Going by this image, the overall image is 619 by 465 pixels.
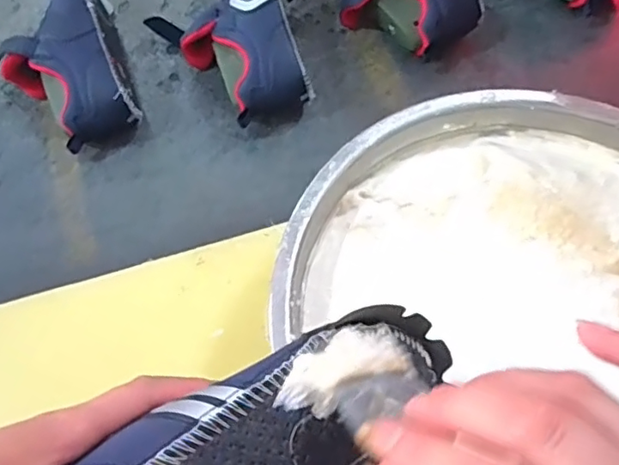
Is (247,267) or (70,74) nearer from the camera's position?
(247,267)

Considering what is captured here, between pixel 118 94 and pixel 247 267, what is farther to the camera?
pixel 118 94

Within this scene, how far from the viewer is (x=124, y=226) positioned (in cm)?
53.8

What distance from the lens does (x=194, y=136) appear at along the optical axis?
23.08 inches

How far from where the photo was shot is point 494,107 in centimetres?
44.3

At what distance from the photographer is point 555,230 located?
432 millimetres

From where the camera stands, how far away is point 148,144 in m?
0.58

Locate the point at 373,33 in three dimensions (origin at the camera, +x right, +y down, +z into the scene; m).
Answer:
(0.072, -0.226, 0.653)

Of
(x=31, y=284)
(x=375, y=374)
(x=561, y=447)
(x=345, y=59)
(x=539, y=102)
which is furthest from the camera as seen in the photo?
(x=345, y=59)

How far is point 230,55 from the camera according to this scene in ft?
1.89

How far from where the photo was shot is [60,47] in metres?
0.55

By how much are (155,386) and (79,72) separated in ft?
1.24

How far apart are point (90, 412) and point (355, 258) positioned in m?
0.22

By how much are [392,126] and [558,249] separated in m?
0.15

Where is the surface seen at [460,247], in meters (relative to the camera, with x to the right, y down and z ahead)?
(0.109, 0.011, 0.429)

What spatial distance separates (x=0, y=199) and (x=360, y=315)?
0.44 m

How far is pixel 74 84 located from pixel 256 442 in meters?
0.42

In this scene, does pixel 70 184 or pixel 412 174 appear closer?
pixel 412 174

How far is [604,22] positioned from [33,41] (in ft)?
2.03

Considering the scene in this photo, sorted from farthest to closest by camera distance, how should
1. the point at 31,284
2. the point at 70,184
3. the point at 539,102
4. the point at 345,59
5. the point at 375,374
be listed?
1. the point at 345,59
2. the point at 70,184
3. the point at 31,284
4. the point at 539,102
5. the point at 375,374

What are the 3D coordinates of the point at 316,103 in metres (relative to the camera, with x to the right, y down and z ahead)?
(0.007, -0.136, 0.604)

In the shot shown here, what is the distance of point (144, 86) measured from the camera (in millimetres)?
614

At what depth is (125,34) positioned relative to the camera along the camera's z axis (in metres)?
0.65
